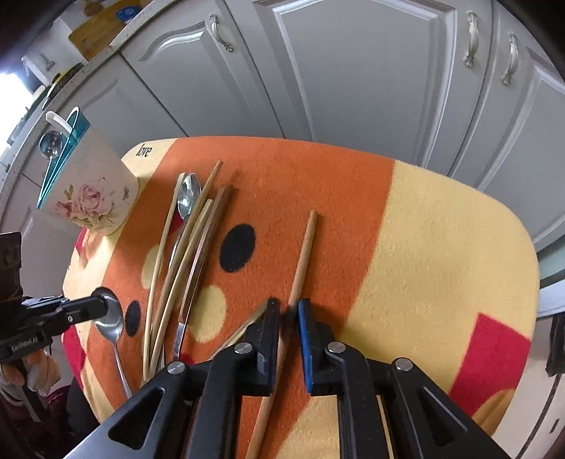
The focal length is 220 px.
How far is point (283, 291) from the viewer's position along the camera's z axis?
134 mm

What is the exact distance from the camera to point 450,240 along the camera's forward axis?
0.372 feet

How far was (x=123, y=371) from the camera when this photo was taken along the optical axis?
0.145 metres

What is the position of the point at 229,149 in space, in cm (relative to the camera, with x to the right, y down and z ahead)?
(-5.5, -10.1, 19.6)

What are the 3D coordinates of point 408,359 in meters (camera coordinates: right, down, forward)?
(0.046, 0.040, 0.064)

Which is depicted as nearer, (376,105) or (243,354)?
(243,354)

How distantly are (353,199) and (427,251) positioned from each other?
6.1 cm

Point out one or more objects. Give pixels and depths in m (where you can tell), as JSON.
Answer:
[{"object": "single wooden chopstick", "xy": [303, 254], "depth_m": 0.136}, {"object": "holder", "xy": [88, 191]}, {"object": "spoon", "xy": [112, 327], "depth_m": 0.141}]

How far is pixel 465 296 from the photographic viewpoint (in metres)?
0.100

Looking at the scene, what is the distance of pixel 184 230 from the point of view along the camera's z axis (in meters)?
0.165

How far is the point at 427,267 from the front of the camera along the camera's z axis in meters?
0.114

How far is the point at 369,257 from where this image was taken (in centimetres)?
12.7

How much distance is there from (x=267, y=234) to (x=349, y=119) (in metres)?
0.402

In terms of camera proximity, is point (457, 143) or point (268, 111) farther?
point (268, 111)

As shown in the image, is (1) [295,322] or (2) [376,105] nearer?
(1) [295,322]

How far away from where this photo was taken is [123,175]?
200 mm

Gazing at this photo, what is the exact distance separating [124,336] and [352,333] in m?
0.204

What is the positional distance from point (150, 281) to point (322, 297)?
0.151 metres
